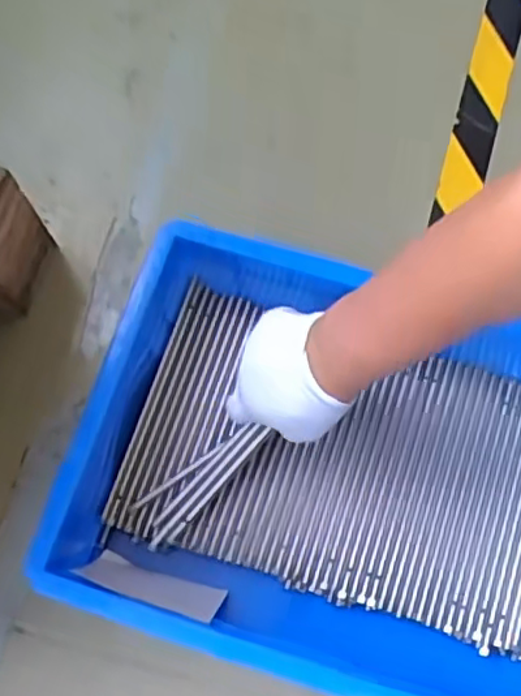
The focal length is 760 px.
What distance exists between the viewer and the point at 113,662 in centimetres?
62.1

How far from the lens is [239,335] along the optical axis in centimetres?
71.6

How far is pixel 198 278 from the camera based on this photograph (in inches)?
26.95

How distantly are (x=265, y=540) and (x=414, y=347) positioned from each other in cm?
23.0

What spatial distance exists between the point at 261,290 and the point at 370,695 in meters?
0.348

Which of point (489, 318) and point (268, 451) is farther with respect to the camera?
point (268, 451)

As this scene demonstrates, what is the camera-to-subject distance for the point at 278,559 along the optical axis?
614 millimetres

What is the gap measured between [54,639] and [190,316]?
30.4cm

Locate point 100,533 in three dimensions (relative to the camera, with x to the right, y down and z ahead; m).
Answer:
(-0.138, 0.161, 0.653)

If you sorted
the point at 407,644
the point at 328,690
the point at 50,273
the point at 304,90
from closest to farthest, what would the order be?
the point at 328,690 → the point at 407,644 → the point at 50,273 → the point at 304,90

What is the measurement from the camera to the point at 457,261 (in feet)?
1.351

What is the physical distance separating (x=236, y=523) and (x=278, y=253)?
225 mm

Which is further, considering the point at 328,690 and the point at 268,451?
the point at 268,451

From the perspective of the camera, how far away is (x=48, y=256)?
77.3cm

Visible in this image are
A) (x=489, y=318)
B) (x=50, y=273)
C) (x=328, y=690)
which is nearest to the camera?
(x=489, y=318)

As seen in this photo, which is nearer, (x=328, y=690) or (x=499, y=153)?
(x=328, y=690)

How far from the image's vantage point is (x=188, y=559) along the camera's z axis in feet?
2.099

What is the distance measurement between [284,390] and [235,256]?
14.4 cm

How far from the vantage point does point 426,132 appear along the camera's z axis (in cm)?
104.9

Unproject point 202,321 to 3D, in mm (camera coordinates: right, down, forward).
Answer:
(-52, -23, 702)

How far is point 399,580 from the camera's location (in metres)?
0.600

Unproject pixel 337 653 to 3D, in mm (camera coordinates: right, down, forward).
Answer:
(64, 252, 601)

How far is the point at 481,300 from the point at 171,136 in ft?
2.608
